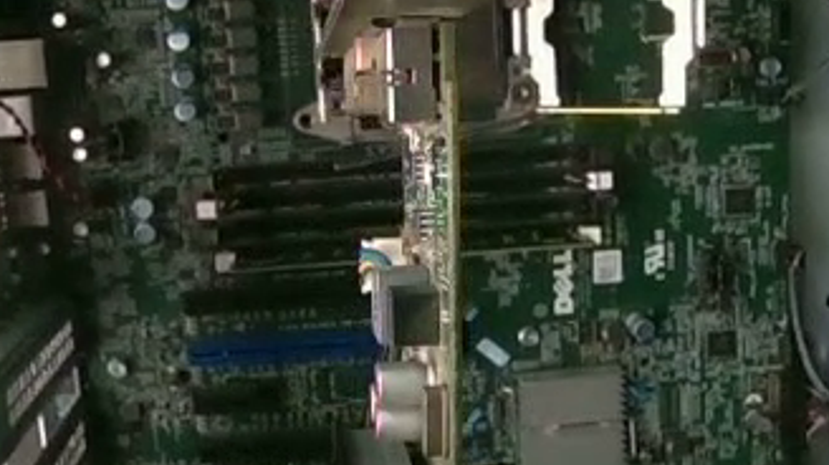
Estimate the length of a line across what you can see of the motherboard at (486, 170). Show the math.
Real span ≈ 28.2 cm
Endpoints: (65, 201), (784, 149)
Span in pixels = √((784 - 65)² + (201 - 149)²) = 721 px
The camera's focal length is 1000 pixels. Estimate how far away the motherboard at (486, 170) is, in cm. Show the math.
Distance = focal length · real span / span in pixels = 1000 · 28.2 / 721 = 39.1 cm
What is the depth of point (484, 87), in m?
0.381
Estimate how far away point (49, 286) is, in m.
0.385
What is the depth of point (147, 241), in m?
0.382
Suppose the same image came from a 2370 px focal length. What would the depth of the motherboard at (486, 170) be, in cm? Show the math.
Distance = focal length · real span / span in pixels = 2370 · 28.2 / 721 = 92.7 cm
